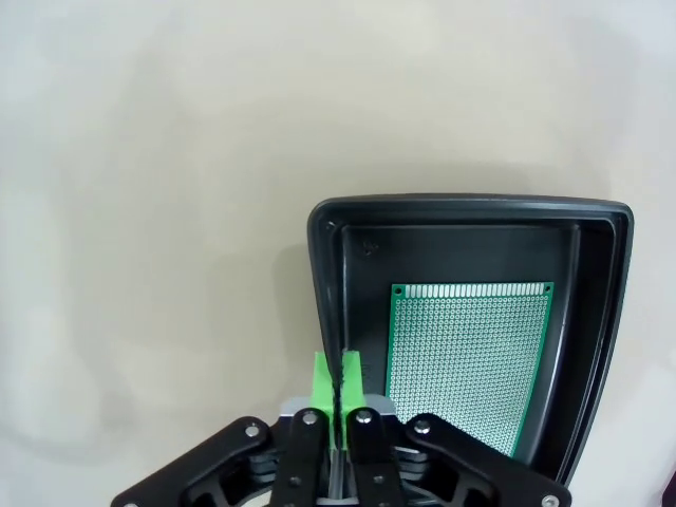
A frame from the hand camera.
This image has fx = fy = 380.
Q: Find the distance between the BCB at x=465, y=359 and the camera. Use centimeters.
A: 17 cm
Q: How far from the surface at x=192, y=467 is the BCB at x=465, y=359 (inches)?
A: 5 in
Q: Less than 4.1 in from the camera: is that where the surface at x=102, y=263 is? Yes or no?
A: No
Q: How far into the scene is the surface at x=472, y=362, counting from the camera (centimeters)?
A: 17 cm
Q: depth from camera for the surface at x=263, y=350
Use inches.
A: 7 in
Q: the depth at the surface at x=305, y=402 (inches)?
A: 5 in
